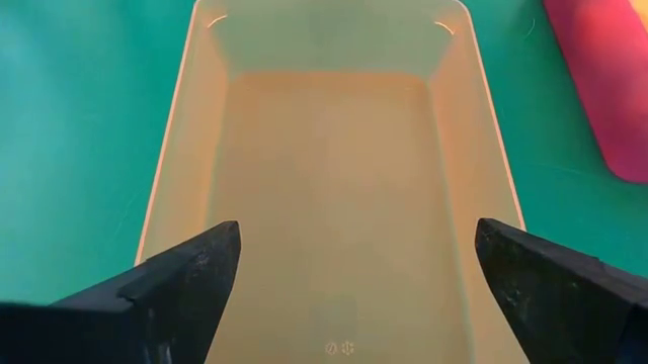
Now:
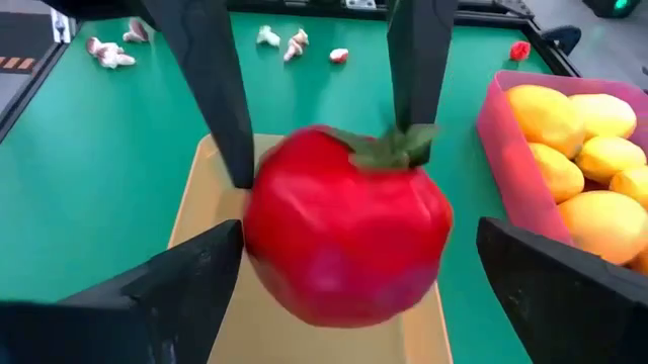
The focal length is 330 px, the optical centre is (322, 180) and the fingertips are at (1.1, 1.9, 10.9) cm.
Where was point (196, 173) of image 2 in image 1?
[193, 48]
